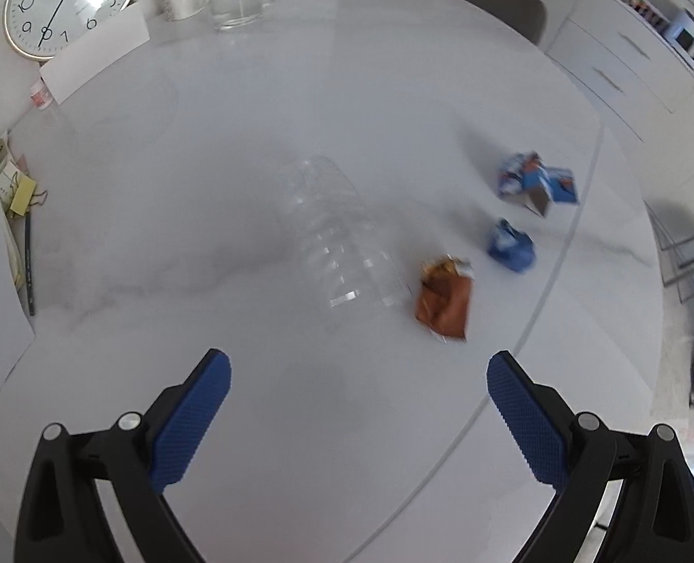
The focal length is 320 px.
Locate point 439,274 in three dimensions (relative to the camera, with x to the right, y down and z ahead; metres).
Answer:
(0.070, -0.005, 0.234)

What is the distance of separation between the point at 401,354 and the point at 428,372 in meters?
0.026

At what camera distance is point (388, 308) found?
0.241 m

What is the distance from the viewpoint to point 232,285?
23.4 cm

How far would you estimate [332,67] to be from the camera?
324 mm

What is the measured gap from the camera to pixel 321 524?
0.609 ft

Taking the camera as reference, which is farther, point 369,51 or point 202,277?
point 369,51

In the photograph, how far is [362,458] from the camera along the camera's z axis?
205 mm

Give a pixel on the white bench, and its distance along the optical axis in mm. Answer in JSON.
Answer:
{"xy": [261, 151], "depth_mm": 275}

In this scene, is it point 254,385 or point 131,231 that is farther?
point 131,231

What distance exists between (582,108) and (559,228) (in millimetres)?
320

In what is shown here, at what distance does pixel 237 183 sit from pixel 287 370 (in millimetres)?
166

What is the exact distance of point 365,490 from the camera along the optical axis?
19.7 centimetres

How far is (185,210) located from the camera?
0.249 m

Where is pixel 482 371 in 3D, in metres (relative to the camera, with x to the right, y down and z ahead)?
(0.108, 0.073, 0.233)

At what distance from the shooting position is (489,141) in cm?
31.2

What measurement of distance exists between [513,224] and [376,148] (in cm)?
15.5

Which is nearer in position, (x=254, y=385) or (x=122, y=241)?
(x=254, y=385)
